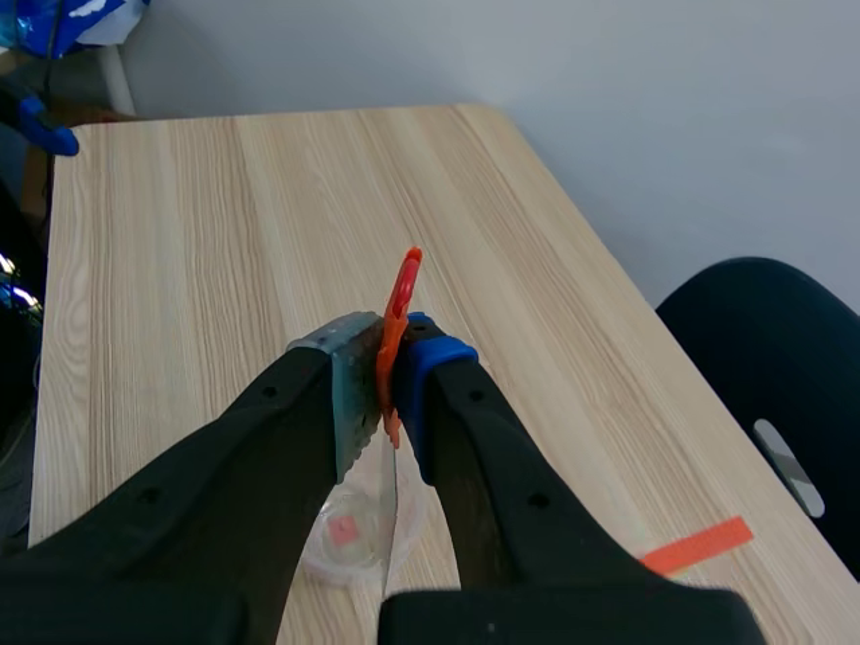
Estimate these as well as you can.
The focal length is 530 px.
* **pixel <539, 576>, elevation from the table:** 357 millimeters
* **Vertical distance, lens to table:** 414 millimeters
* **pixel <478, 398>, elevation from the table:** 334 millimeters
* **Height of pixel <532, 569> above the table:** 356 millimeters
